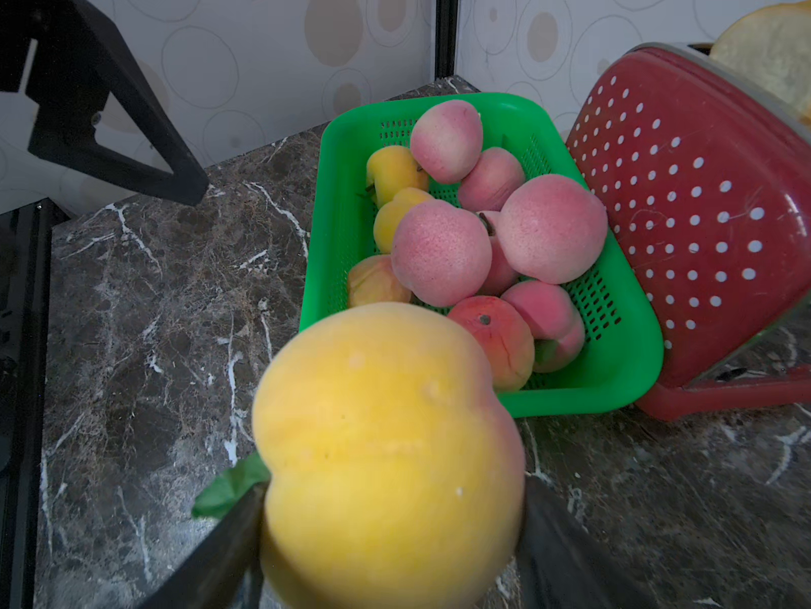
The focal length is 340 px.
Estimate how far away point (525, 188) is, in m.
0.273
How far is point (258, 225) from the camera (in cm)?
46.9
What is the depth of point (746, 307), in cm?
20.4
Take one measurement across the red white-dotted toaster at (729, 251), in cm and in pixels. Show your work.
Physical size ≈ 26.8 cm
Endpoints: (674, 51), (772, 404)
Apparent size = √((772 − 674)² + (404 − 51)²) = 366 px
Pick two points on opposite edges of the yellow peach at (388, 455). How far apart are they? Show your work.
Physical size ≈ 6.6 cm
Endpoints: (260, 455), (523, 455)
Apparent size = 523 − 260 = 263 px
